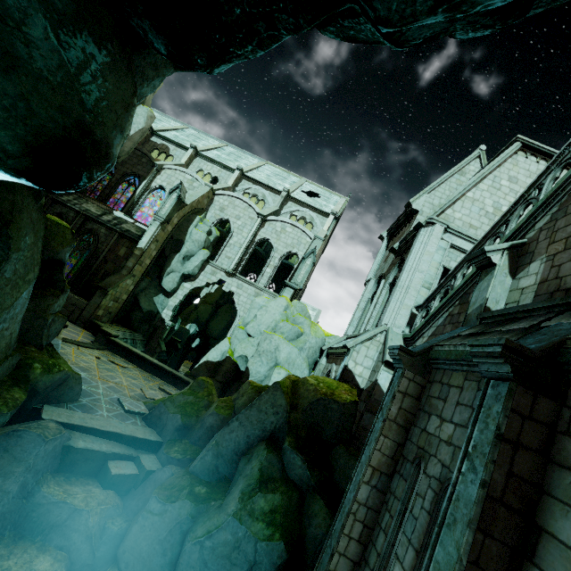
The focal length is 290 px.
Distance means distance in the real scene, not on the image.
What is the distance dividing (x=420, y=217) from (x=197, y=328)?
101 ft

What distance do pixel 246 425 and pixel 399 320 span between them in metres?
7.06

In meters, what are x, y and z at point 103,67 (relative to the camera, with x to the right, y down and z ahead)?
(-3.13, -3.75, 4.91)

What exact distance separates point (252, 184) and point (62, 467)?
98.5 ft

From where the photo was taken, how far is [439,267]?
12266 millimetres

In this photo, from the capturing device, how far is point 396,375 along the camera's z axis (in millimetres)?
6727

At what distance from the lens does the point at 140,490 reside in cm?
816

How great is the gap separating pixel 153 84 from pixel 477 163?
18479 mm

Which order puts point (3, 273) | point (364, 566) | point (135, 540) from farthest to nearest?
point (135, 540) → point (3, 273) → point (364, 566)

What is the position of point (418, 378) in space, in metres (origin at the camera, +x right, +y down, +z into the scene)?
(2.98, 2.08, 6.38)

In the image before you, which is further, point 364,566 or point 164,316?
point 164,316

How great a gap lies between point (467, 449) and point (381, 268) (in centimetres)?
1671

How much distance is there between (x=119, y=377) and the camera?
1381cm

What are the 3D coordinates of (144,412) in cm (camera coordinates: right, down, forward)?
(-553, 497, 1116)

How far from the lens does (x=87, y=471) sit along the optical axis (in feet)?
26.2

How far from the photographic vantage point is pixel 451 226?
41.3 feet

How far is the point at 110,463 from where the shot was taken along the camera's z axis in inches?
323

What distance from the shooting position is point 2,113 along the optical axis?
3994 mm

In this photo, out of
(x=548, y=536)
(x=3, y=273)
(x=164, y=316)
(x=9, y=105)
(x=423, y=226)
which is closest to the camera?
(x=548, y=536)

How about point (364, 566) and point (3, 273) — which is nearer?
point (364, 566)

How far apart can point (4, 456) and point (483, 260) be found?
489 inches

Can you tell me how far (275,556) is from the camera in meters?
6.00

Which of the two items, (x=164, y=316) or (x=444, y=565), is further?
(x=164, y=316)
